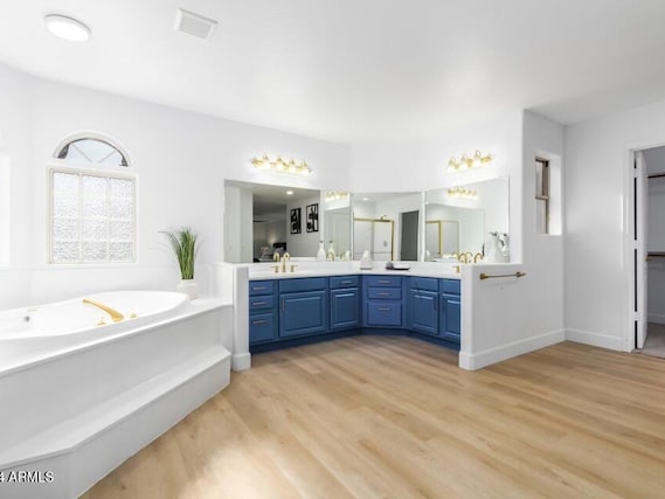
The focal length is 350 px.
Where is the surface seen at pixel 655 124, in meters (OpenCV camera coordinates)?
(3.16, -1.22, 3.33)

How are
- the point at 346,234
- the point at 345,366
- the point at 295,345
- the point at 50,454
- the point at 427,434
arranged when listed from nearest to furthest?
the point at 50,454 < the point at 427,434 < the point at 345,366 < the point at 295,345 < the point at 346,234

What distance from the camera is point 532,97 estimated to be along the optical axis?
318cm

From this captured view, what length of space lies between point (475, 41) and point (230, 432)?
115 inches

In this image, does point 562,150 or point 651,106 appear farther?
point 562,150

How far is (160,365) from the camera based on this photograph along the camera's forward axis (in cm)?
233

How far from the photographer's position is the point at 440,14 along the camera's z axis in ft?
6.79

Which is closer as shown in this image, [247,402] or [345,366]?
[247,402]

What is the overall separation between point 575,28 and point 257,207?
3256 millimetres

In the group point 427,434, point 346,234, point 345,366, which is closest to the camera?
point 427,434

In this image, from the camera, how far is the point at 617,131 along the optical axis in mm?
3573

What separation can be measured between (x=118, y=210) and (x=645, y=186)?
18.2 ft

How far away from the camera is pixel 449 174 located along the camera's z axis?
4.17 metres

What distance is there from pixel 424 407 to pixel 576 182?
3190 millimetres

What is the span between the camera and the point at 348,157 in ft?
15.8

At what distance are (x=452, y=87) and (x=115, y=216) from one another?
10.9 ft

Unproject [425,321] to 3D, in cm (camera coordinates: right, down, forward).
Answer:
(104, 80, 384)

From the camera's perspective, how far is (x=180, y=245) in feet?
11.6

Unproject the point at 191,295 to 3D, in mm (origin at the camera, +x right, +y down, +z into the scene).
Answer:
(-1332, 431, 3381)

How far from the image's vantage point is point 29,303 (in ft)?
9.91

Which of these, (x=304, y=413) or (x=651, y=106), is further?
(x=651, y=106)

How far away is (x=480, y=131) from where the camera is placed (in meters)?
3.83

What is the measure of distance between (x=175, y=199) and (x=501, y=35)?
3.13 m
